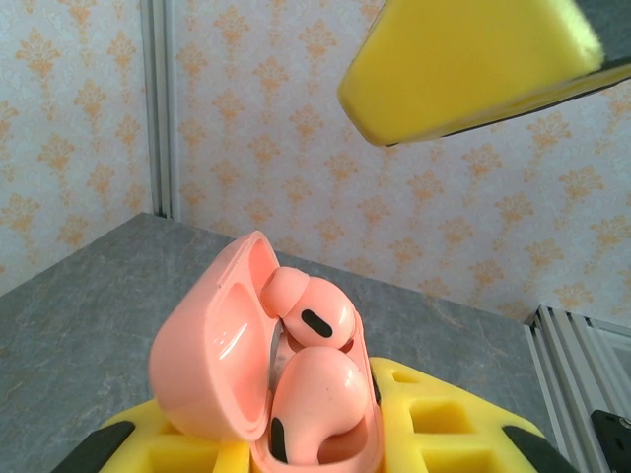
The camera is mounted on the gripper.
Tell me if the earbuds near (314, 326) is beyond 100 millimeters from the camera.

no

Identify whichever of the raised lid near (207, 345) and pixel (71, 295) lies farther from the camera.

pixel (71, 295)

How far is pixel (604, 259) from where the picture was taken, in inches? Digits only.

23.6

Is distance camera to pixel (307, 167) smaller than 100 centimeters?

yes

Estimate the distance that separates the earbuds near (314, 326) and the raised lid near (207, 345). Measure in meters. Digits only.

0.029

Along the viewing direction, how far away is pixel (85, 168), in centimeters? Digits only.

58.6

